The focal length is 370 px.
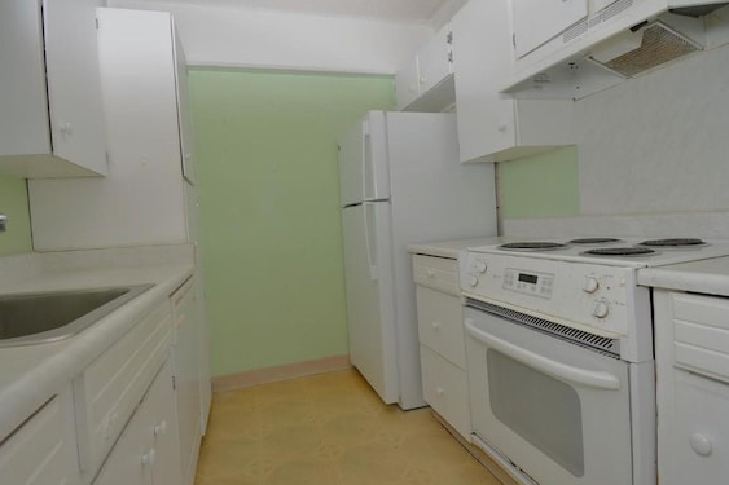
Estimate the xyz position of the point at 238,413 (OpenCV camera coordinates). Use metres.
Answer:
(-0.76, 1.02, 2.21)

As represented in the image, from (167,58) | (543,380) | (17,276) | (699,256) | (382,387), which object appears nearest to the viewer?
(699,256)

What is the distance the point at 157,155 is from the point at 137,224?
1.18 ft

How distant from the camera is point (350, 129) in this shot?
2364 millimetres

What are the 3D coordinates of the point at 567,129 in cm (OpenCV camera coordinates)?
(95, -53, 179)

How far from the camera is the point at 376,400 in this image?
2.31 m

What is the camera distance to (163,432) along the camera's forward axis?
1.10 meters

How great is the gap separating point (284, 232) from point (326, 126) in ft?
2.79

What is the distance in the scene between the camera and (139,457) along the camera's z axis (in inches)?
34.3

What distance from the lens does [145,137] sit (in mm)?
1784

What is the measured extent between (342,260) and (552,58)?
187cm

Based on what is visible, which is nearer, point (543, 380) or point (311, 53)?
point (543, 380)

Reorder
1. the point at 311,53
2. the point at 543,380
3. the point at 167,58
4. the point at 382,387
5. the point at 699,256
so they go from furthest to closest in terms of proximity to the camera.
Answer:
the point at 311,53
the point at 382,387
the point at 167,58
the point at 543,380
the point at 699,256

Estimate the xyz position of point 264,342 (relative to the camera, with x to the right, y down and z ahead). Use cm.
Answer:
(-72, 71, 263)

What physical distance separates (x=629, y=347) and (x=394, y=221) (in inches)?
51.0

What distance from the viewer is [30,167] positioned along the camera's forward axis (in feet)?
4.65

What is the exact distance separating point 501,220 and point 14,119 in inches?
90.5

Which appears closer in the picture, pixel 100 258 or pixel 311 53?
pixel 100 258

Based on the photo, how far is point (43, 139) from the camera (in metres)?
1.17

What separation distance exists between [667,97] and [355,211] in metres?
1.55

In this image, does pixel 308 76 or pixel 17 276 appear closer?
pixel 17 276

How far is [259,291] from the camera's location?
8.59 feet

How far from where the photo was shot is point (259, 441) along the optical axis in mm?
1921
